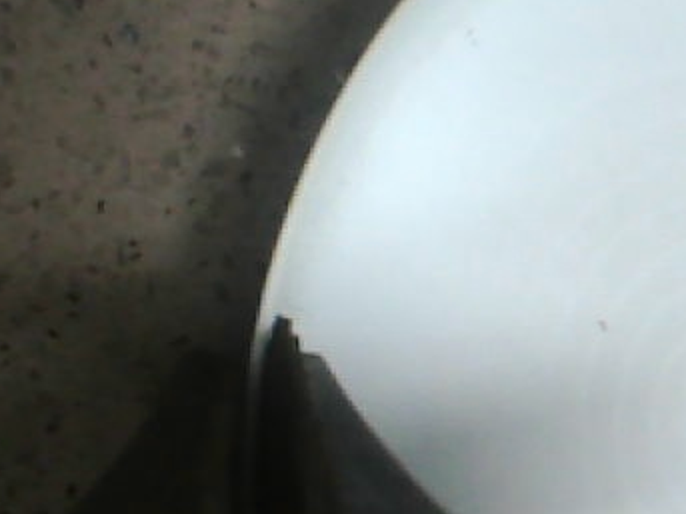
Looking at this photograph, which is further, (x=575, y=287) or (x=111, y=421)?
(x=575, y=287)

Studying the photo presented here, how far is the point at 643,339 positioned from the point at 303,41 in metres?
0.075

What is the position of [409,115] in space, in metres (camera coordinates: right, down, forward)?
(0.010, -0.021, 0.145)

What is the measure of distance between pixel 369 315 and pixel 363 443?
4.5cm

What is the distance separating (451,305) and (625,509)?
0.047m

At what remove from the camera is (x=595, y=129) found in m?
0.162

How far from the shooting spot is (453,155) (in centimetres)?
15.0

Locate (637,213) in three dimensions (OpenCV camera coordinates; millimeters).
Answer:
(48, -7, 167)

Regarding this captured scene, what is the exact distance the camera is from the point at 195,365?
0.116m

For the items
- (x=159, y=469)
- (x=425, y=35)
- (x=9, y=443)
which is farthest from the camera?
(x=425, y=35)

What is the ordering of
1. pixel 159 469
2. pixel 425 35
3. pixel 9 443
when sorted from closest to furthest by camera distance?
pixel 159 469 → pixel 9 443 → pixel 425 35

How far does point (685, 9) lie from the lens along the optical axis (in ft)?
0.551

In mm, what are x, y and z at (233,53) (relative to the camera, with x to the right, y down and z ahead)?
(-16, -29, 138)

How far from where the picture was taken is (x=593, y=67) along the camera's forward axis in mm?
161

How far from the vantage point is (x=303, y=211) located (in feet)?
0.450

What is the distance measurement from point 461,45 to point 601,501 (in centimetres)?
7.6

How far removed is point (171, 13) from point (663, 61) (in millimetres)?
84

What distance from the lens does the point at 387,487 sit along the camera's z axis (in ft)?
0.298

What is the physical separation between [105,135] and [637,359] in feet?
0.310

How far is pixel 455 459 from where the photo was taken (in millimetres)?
151

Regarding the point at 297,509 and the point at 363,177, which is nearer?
the point at 297,509

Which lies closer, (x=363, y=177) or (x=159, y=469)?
(x=159, y=469)

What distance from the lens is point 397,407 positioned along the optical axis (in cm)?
14.6
